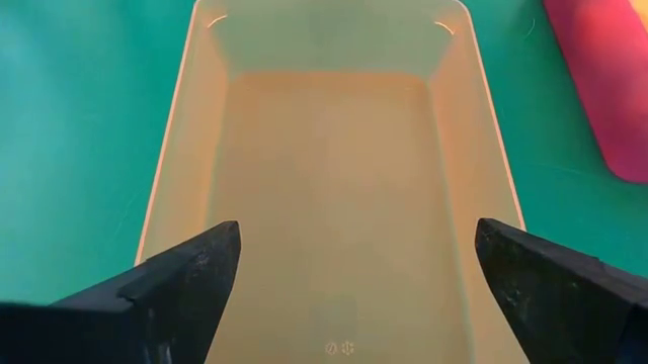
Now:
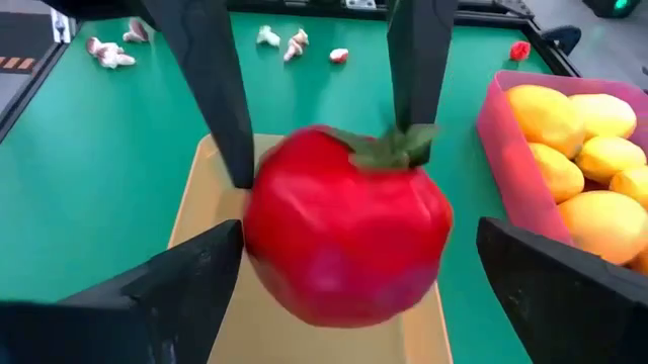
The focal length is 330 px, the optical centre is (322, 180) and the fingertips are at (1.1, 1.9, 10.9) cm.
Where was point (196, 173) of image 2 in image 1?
[193, 48]
